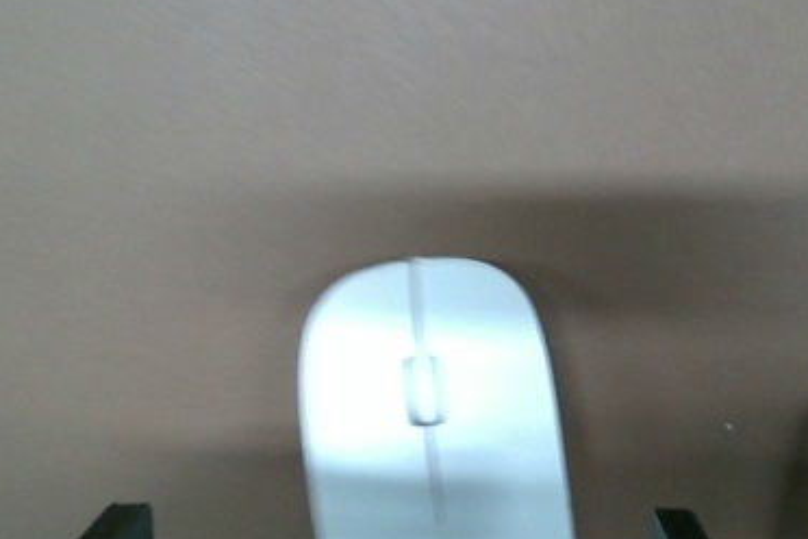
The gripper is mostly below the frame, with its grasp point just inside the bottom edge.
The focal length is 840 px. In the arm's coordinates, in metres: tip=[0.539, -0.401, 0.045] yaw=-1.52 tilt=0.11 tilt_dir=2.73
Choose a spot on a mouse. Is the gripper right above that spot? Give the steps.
Mouse: pixel (439, 474)
Going straight down, the gripper lands at: (418, 456)
Error right in the picture ≈ 0.005 m
Error up in the picture ≈ -0.005 m
Picture right, in the arm's axes = (cos(yaw), sin(yaw)) = (cos(-1.52), sin(-1.52)) = (0.051, -0.999)
Picture up, in the arm's axes = (-sin(yaw), cos(yaw)) = (0.999, 0.051)
Move = error right × picture right + error up × picture up = 0.005 × (0.051, -0.999) + (-0.005) × (0.999, 0.051) = (-0.005, -0.005) m
New position = tip + move = (0.539, -0.401) + (-0.005, -0.005) = (0.534, -0.406) m
Distance to move = √((-0.005)² + (-0.005)²) = 0.007 m
Lined up (within 0.02 m)? 0.007 < 0.02, so yes
